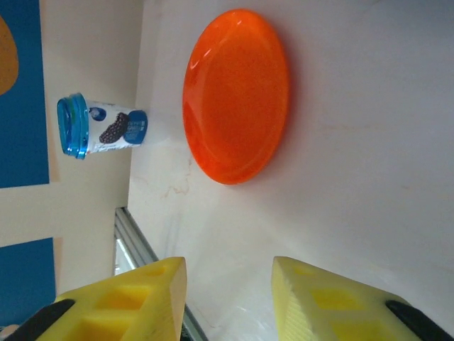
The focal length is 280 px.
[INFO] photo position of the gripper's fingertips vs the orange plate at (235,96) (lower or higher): lower
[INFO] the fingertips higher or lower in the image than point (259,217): lower
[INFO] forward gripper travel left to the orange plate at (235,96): 7.6 inches
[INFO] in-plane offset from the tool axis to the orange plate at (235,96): right 0.2 inches, up 0.7 inches
